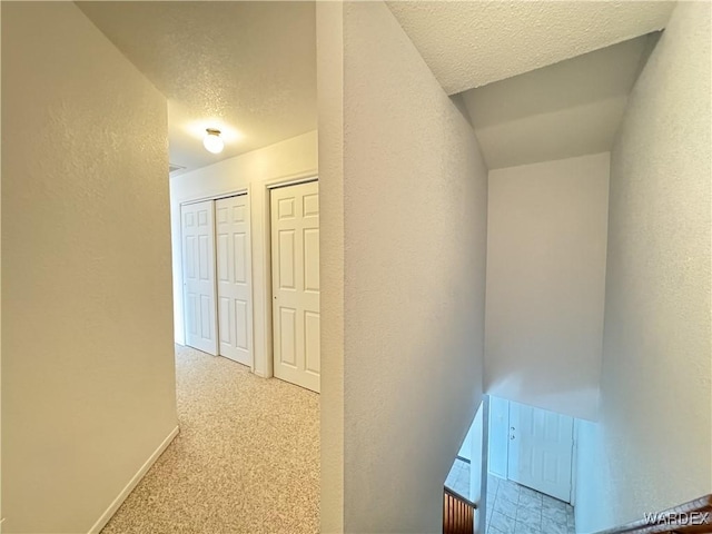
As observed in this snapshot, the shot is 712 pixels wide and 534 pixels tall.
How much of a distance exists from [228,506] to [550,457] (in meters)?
4.88

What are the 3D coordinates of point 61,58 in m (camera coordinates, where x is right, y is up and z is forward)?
(-1.21, 0.86, 1.15)

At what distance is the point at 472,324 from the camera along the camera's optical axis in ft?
7.10

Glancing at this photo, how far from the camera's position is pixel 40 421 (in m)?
1.08

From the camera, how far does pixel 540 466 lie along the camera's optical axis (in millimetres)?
4332

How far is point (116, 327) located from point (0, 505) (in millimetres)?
692

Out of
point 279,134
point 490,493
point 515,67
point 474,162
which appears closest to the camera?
point 515,67

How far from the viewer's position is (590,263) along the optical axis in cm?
214

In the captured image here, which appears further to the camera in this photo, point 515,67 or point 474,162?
point 474,162

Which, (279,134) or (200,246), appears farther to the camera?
(200,246)

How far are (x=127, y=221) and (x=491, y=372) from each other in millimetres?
2962

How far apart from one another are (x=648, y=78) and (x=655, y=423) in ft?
4.48

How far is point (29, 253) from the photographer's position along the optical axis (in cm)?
104

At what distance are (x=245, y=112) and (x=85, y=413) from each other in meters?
2.01

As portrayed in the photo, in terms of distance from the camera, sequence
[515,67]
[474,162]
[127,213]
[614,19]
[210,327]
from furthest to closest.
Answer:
[210,327] > [474,162] > [127,213] > [515,67] > [614,19]

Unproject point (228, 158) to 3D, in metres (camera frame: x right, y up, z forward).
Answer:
(-1.40, 1.19, 3.06)

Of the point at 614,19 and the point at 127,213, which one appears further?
the point at 127,213

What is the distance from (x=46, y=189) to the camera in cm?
109

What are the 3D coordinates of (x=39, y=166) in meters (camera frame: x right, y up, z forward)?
(-1.21, 0.39, 1.07)

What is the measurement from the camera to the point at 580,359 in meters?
2.21

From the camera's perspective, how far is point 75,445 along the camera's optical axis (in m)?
1.21

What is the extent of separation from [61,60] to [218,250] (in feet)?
7.73

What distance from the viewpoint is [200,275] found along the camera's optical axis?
3.57 m
